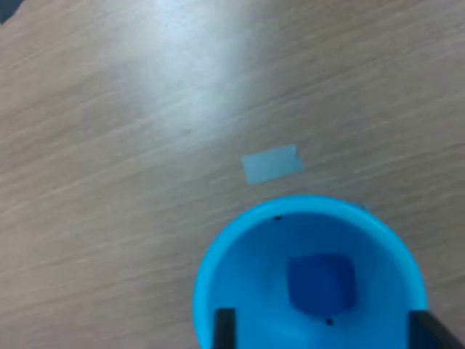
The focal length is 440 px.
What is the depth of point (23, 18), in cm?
28.0
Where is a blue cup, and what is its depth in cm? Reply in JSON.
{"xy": [240, 269], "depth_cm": 24.9}
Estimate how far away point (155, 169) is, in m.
0.275
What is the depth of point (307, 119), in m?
0.259
